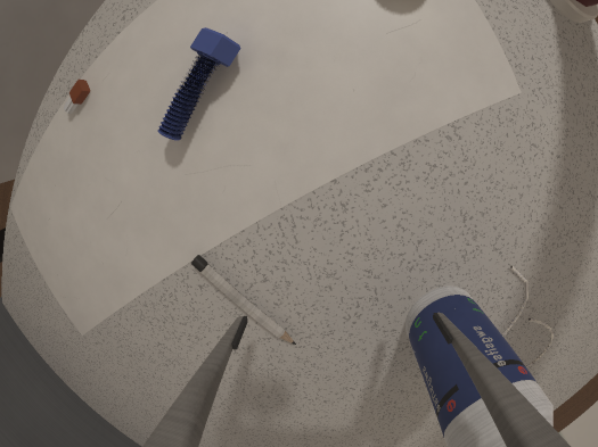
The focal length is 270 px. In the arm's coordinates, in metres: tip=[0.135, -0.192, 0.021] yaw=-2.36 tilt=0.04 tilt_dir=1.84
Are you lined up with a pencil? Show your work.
Pencil: pixel (239, 298)
Where the gripper would land: (338, 265)
Error right in the image ≈ -0.081 m
Error up in the image ≈ -0.028 m
Image right, in the arm's axes = (cos(yaw), sin(yaw)) = (cos(-2.36), sin(-2.36)) = (-0.710, -0.704)
Image up, in the arm's axes = (-sin(yaw), cos(yaw)) = (0.704, -0.710)
Move = error right × image right + error up × image up = -0.081 × (-0.710, -0.704) + (-0.028) × (0.704, -0.710) = (0.038, 0.077) m
Target = tip + move = (0.135, -0.192) + (0.038, 0.077) = (0.173, -0.115) m
Distance to move = √(0.038² + 0.077²) = 0.086 m
Lined up (within 0.02 m)? 0.086 ≥ 0.02, so no
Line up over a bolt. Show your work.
Bolt: pixel (186, 98)
Where the gripper would land: (338, 265)
Error right in the image ≈ -0.103 m
Error up in the image ≈ 0.129 m
Image right, in the arm's axes = (cos(yaw), sin(yaw)) = (cos(-2.36), sin(-2.36)) = (-0.710, -0.704)
Image up, in the arm's axes = (-sin(yaw), cos(yaw)) = (0.704, -0.710)
Move = error right × image right + error up × image up = -0.103 × (-0.710, -0.704) + 0.129 × (0.704, -0.710) = (0.164, -0.019) m
Target = tip + move = (0.135, -0.192) + (0.164, -0.019) = (0.299, -0.211) m
Distance to move = √(0.164² + (-0.019)²) = 0.165 m
Lined up already (within 0.02 m)? 0.165 ≥ 0.02, so no
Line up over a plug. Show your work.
Plug: pixel (76, 96)
Where the gripper would land: (338, 265)
Error right in the image ≈ -0.238 m
Error up in the image ≈ 0.162 m
Image right, in the arm's axes = (cos(yaw), sin(yaw)) = (cos(-2.36), sin(-2.36)) = (-0.710, -0.704)
Image up, in the arm's axes = (-sin(yaw), cos(yaw)) = (0.704, -0.710)
Move = error right × image right + error up × image up = -0.238 × (-0.710, -0.704) + 0.162 × (0.704, -0.710) = (0.283, 0.053) m
Target = tip + move = (0.135, -0.192) + (0.283, 0.053) = (0.418, -0.139) m
Distance to move = √(0.283² + 0.053²) = 0.288 m
Lined up already (within 0.02 m)? 0.288 ≥ 0.02, so no
